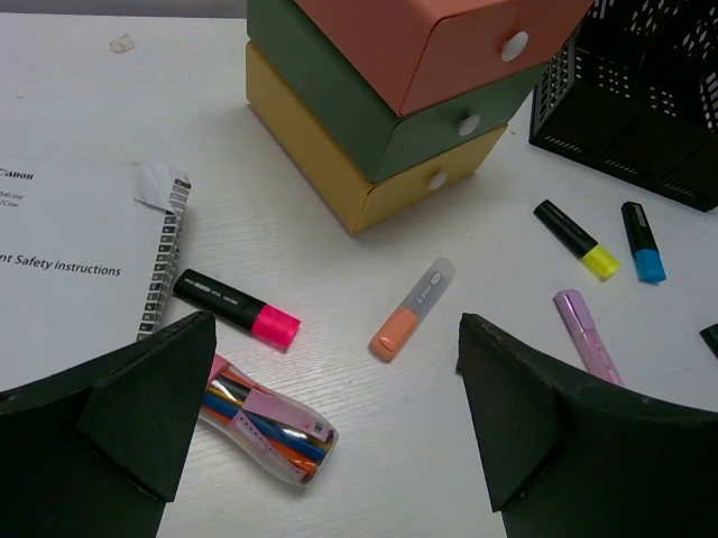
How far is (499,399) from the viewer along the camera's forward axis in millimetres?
106

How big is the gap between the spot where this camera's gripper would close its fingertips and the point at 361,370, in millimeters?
226

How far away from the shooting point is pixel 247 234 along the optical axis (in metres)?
0.404

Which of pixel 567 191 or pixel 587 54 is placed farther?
pixel 587 54

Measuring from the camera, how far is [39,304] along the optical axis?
335 mm

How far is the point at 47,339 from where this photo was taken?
0.325 m

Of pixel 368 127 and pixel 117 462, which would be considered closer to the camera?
pixel 117 462

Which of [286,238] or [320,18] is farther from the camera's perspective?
[286,238]

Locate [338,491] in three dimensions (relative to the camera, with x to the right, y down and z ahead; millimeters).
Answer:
(-9, 159, 319)

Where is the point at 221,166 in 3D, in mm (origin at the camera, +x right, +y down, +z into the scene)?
(-127, -106, 434)

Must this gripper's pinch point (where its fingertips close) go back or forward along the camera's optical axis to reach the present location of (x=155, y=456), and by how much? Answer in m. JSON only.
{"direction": "back", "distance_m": 0.043}

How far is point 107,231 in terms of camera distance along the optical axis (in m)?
0.360

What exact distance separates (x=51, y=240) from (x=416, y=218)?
0.331m

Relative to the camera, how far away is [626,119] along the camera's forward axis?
0.490 metres

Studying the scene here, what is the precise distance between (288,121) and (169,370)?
35.5 cm

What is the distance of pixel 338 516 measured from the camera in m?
0.311

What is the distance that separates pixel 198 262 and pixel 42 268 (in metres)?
0.119

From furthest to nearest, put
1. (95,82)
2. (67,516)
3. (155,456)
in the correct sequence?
(95,82), (155,456), (67,516)

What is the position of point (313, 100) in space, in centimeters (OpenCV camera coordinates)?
(-3.1, -14.6, 37.0)

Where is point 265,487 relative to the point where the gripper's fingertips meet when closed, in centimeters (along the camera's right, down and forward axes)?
(-5.5, 13.5, 16.1)

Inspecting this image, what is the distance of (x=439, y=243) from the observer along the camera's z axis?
44.7 cm

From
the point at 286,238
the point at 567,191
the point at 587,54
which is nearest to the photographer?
the point at 286,238

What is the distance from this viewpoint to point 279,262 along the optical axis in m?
0.397

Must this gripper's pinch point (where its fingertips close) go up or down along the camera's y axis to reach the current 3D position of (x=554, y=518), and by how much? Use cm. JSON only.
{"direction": "down", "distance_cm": 2.8}

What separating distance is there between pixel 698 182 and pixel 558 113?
0.648 ft

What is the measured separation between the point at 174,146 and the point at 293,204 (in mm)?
132

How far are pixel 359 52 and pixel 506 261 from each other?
0.261 metres
